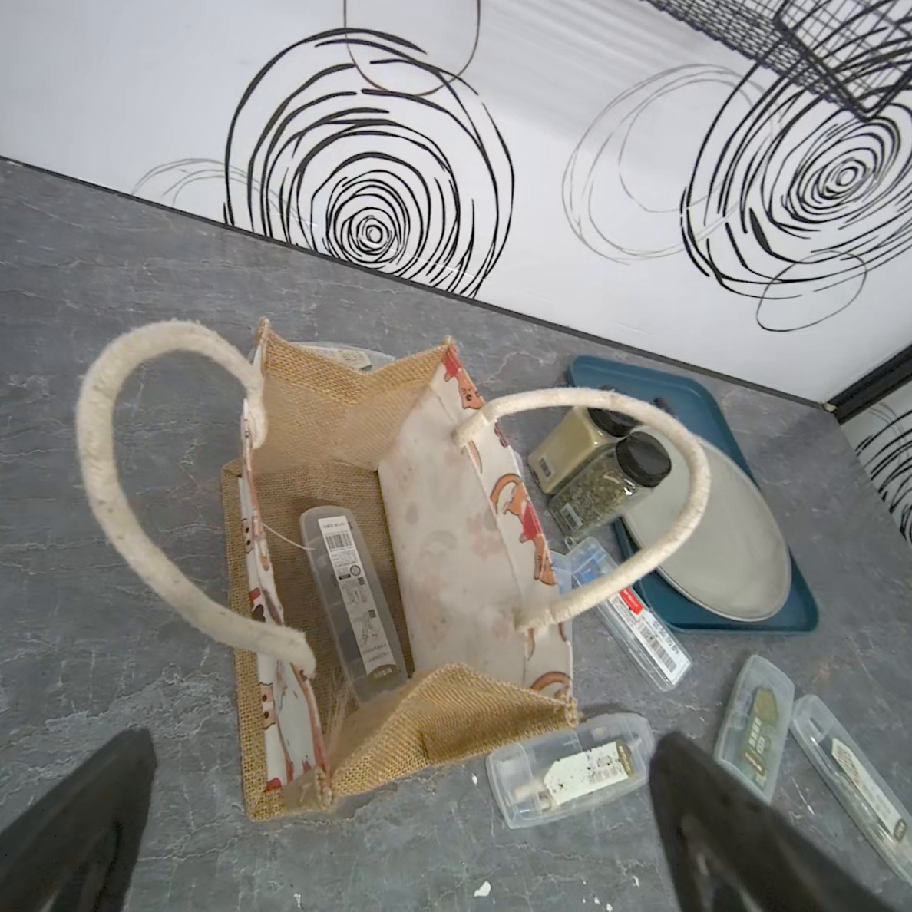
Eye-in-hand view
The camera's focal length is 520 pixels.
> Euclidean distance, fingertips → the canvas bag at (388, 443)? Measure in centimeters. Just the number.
29.8
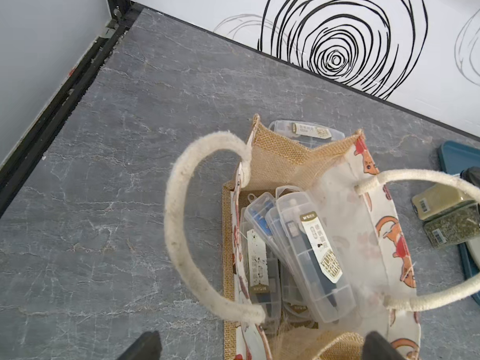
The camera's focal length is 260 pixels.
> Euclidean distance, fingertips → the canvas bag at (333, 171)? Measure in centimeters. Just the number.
24.1
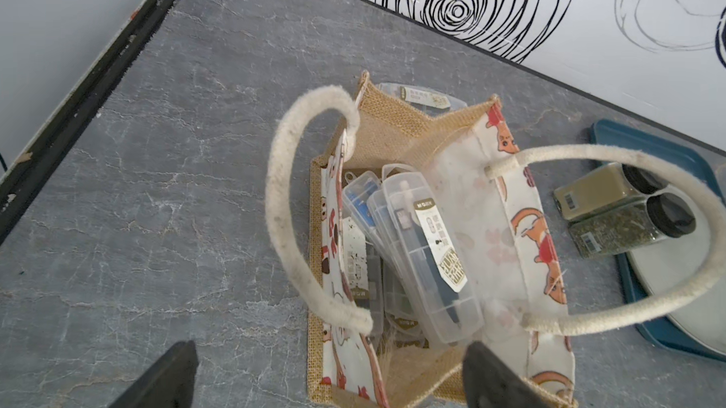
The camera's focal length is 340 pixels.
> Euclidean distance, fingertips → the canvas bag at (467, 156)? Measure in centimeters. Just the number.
24.9
